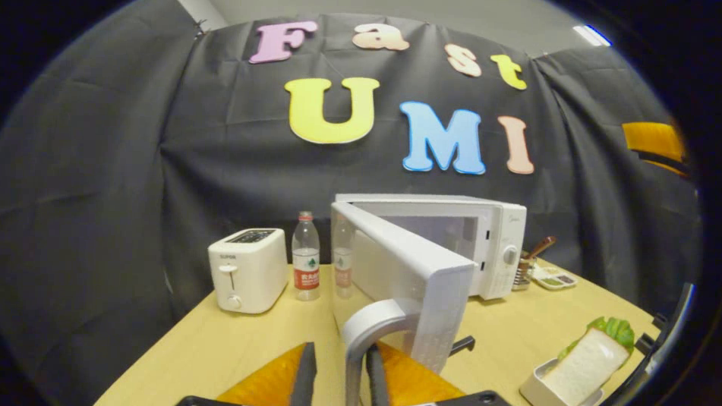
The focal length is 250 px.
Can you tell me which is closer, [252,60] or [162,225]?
[162,225]

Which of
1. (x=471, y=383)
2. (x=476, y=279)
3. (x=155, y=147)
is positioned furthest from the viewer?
(x=155, y=147)

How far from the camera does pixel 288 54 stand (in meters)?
0.841

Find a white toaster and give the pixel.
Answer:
(247, 269)

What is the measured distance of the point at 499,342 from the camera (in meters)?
0.342

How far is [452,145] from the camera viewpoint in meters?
0.911

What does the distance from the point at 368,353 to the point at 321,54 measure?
1.127 metres

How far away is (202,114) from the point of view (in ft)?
2.401

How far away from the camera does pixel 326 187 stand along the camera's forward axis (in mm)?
831

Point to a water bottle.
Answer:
(306,257)

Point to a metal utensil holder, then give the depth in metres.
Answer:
(524, 269), 0.561 metres

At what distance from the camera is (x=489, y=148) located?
93.3 cm

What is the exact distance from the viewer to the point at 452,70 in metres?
0.924

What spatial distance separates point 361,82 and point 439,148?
423 millimetres

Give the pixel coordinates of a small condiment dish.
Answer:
[555, 278]

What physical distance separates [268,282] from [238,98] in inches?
30.48

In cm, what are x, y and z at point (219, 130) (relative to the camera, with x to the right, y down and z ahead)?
(-50.2, -32.4, 74.7)

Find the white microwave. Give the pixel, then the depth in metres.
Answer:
(498, 238), 0.488 metres

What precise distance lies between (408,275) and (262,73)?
1.022m

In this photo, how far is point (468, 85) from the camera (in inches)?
36.78

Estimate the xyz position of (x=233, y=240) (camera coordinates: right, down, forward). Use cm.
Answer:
(-29.3, 9.3, 49.8)

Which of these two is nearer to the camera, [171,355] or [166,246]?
[171,355]
